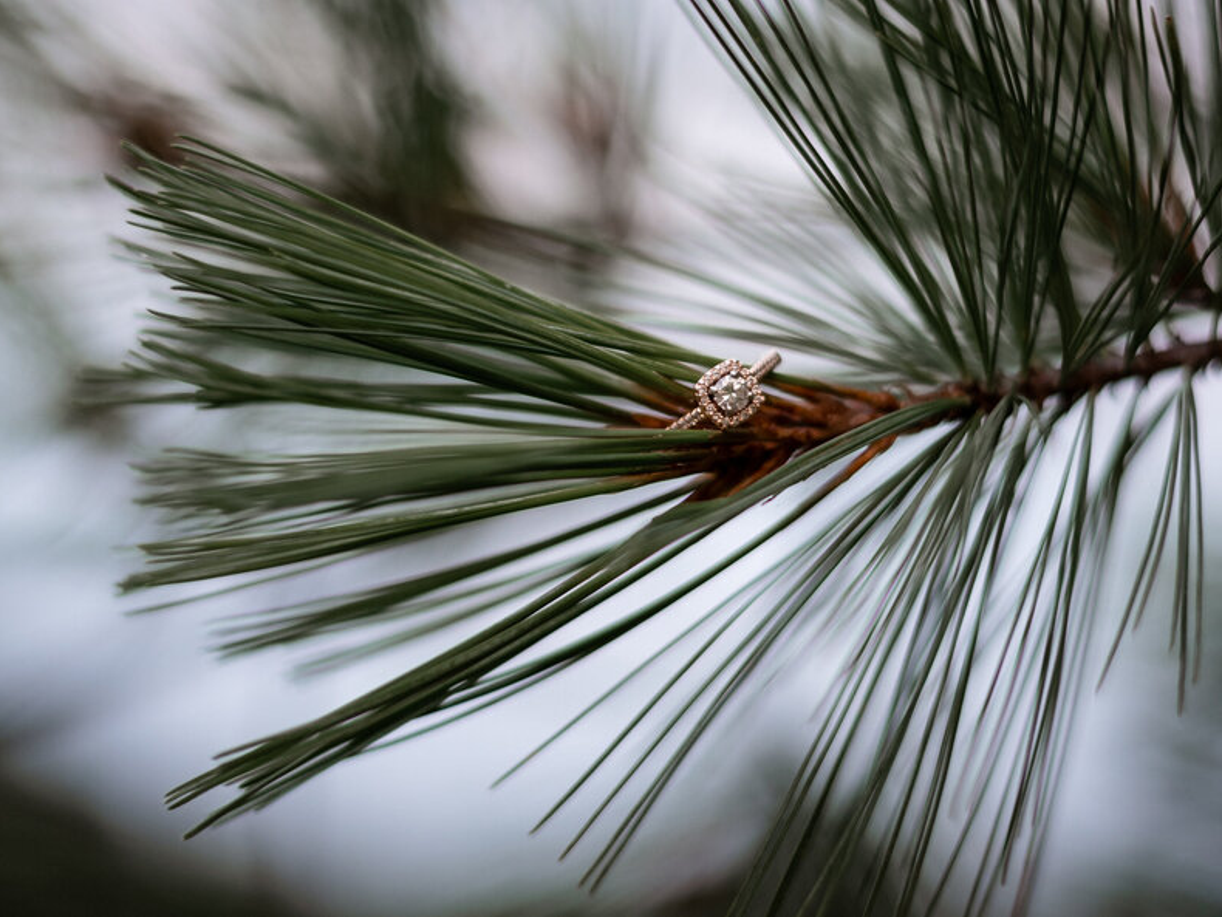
camera range to the diamond halo setting: 221mm.
